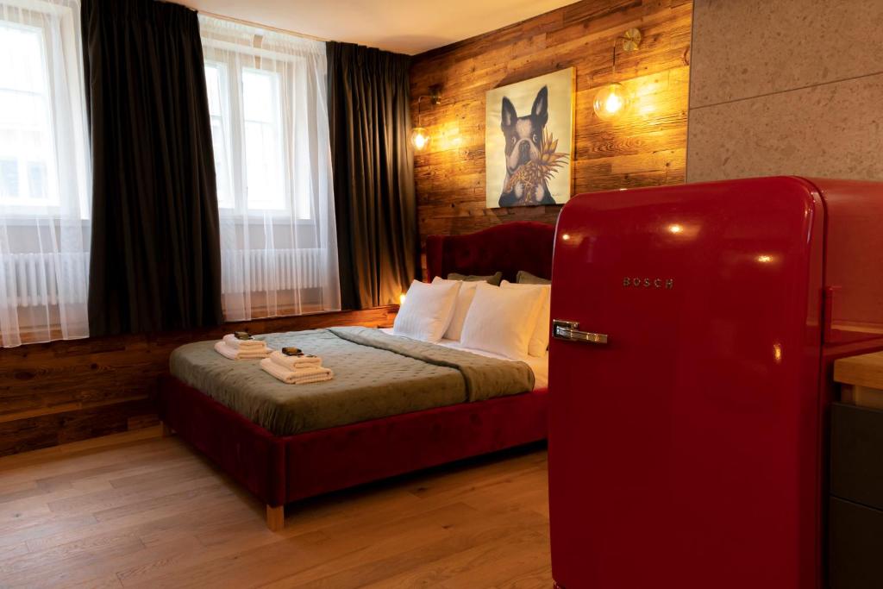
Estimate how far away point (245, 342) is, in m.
3.480
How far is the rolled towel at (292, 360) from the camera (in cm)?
296.5
